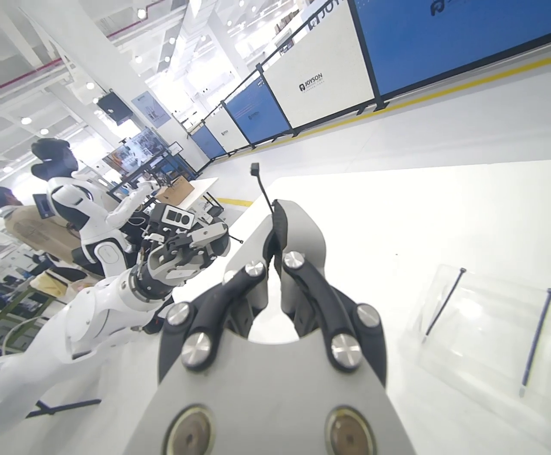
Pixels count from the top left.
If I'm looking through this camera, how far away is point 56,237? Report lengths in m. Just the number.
1.442

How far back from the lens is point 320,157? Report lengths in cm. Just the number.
213.2

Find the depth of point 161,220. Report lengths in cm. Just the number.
28.7

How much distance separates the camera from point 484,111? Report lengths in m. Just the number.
1.306

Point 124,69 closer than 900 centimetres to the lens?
yes

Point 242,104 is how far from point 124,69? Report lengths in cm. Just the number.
324.6

